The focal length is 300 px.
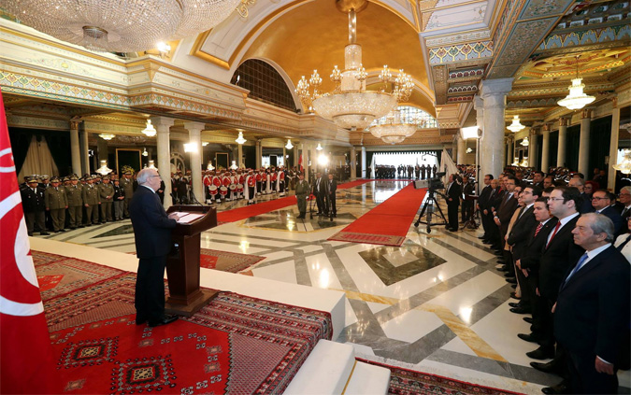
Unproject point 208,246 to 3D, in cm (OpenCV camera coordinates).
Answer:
(-210, 97, 600)

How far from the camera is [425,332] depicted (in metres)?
2.92

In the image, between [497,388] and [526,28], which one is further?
[526,28]

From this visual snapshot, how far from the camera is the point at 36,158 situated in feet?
34.2

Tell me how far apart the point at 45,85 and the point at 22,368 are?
23.5ft

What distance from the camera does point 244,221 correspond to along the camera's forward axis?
28.2ft

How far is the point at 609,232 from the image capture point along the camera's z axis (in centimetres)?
171

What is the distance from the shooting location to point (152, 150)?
15.9 meters

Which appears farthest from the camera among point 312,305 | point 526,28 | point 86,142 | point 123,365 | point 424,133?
point 424,133

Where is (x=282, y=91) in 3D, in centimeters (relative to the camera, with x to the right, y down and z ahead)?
(-165, -538, 1541)

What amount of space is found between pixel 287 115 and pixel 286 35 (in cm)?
376

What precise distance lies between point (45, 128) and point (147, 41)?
9841mm

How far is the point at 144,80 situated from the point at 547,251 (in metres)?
8.57

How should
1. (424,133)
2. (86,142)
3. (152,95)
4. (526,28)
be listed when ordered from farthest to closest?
1. (424,133)
2. (86,142)
3. (152,95)
4. (526,28)

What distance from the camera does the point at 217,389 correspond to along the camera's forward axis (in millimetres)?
1763

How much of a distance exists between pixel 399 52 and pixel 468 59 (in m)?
9.55

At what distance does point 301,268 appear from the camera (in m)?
4.73

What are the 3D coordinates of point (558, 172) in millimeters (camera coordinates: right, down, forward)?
(6917, -718, 8680)

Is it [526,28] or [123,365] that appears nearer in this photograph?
[123,365]

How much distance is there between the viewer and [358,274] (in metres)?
4.50

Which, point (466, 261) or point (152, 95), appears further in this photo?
point (152, 95)

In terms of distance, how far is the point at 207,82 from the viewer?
921cm

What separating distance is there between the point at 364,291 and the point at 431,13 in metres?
4.51
